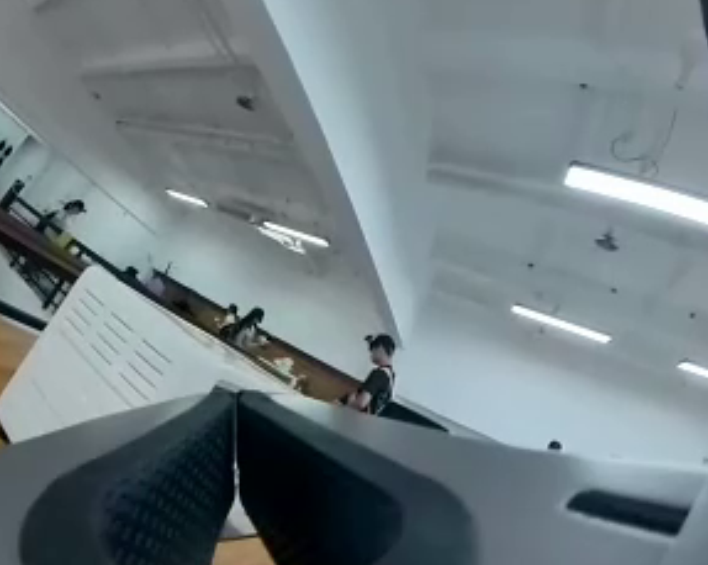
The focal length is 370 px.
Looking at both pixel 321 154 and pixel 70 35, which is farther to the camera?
pixel 70 35

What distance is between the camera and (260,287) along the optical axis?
5.718 m

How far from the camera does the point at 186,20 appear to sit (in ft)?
9.439

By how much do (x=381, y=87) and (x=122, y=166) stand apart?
5008mm

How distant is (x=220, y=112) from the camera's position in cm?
402.0

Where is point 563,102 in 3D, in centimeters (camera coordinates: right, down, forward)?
(165.3, -125.6, 261.5)

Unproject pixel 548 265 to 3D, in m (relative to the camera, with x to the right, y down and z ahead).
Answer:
(2.264, -0.144, 4.401)

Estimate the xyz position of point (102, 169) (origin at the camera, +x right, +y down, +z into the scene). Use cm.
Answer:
(-403.8, -179.6, 492.7)

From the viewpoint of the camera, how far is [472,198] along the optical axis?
3.901 m

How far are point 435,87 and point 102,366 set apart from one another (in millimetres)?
3229

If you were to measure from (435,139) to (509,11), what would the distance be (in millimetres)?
1419

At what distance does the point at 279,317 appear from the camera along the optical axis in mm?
5620

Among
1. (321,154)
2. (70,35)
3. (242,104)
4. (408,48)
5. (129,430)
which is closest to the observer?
(129,430)

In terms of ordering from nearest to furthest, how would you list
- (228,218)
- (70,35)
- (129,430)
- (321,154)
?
(129,430) < (321,154) < (70,35) < (228,218)

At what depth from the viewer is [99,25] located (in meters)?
3.167

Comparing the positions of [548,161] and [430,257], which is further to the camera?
[430,257]

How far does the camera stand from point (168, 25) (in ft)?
9.793

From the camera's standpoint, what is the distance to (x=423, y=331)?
556.7 cm

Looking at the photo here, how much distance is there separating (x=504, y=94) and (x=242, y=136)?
3.015 meters

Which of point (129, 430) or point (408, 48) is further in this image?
point (408, 48)

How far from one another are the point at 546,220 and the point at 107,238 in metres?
5.826

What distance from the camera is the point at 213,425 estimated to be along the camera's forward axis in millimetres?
94

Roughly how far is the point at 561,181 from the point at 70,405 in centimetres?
386.6
